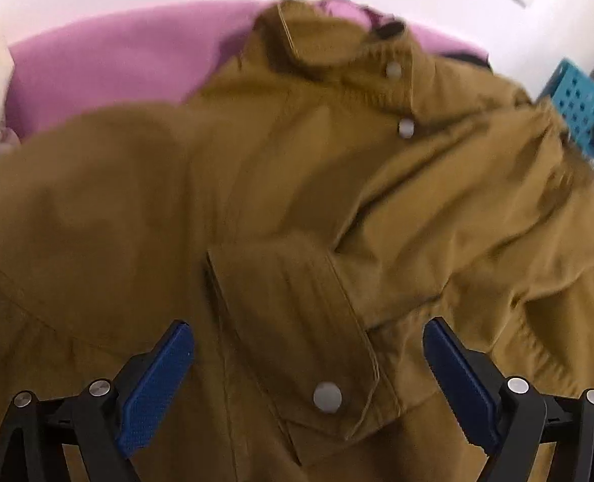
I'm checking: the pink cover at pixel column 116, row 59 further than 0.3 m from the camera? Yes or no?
No.
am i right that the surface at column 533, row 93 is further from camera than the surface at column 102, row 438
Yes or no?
Yes.
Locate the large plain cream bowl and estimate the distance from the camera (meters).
I can't answer that: there isn't a large plain cream bowl in the photo.
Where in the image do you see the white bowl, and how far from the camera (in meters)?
No white bowl in view, so I can't say.
